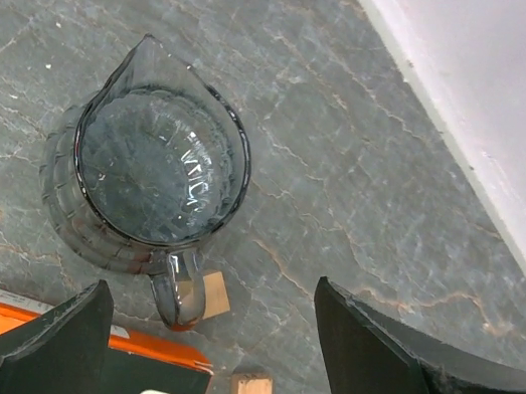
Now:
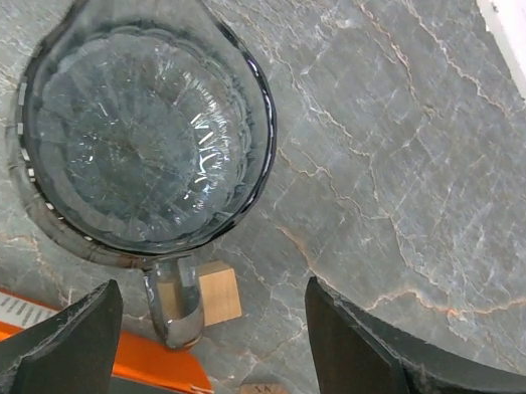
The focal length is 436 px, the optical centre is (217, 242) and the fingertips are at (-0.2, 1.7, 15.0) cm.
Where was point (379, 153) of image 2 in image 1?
[330, 178]
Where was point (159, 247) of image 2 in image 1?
[169, 245]
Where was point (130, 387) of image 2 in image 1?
[144, 362]
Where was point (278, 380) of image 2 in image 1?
[262, 369]
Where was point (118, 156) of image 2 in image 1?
[124, 187]
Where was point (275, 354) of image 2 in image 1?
[258, 346]
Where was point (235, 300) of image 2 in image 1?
[225, 298]
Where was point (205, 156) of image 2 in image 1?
[193, 184]
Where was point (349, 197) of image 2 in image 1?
[309, 214]
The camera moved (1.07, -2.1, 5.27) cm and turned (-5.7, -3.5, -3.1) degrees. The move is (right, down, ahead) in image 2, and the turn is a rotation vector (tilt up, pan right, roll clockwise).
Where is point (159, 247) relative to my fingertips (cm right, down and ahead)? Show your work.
In image 1: (169, 245)
Lens distortion: small
Corrected for the turn = (169, 245) rotated by (5.7, 3.5, 3.1) degrees = (197, 200)
Shift in y = 200 - 247 = -47 px
Pixels from centre = 200 - 242 = -42 px
Depth = (focal length · move down - pixels from centre · move ahead) / shift = (436 · (-2.1) - (-42) · 5.27) / (-47) = (-915.6 - (-221.34)) / (-47) = -694.26 / (-47) = 14.8 cm
Right of the camera = (x - centre x) · depth / focal length = (159 - 217) · 14.8 / 436 = -2.0 cm
Down from the camera = (y - centre y) · depth / focal length = (247 - 242) · 14.8 / 436 = 0.2 cm
Offset = (right, down, depth) - fingertips = (-2.0, 0.2, 14.8) - (-0.2, 1.7, 15.0) = (-1.8, -1.5, -0.2) cm
If I closed now, would that point be between the fingertips? maybe
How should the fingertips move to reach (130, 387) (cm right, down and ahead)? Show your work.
In image 1: (144, 362)
Lens distortion: small
Corrected for the turn = (144, 362) rotated by (5.7, 3.5, 3.1) degrees = (167, 312)
Shift in y = 312 - 387 = -75 px
Pixels from centre = 312 - 242 = 70 px
Depth = (focal length · move down - pixels from centre · move ahead) / shift = (436 · (-2.1) - 70 · 5.27) / (-75) = (-915.6 - 368.9) / (-75) = -1284.5 / (-75) = 17.1 cm
Right of the camera = (x - centre x) · depth / focal length = (130 - 217) · 17.1 / 436 = -3.4 cm
Down from the camera = (y - centre y) · depth / focal length = (387 - 242) · 17.1 / 436 = 5.7 cm
Offset = (right, down, depth) - fingertips = (-3.4, 5.7, 17.1) - (-0.2, 1.7, 15.0) = (-3.2, 4.0, 2.1) cm
If I closed now, would that point be between the fingertips? no
